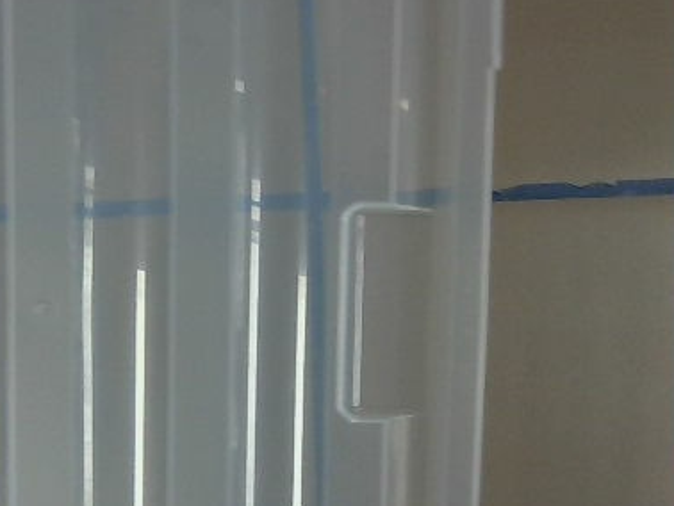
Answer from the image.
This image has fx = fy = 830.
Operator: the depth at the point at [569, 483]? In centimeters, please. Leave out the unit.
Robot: 54.3
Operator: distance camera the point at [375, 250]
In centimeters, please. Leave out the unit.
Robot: 51.1
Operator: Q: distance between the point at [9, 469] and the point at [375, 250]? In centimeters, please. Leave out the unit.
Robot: 26.0
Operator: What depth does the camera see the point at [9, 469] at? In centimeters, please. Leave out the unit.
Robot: 49.3
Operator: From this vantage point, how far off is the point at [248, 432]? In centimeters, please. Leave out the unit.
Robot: 51.1
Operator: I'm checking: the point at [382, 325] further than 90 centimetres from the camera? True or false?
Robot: false
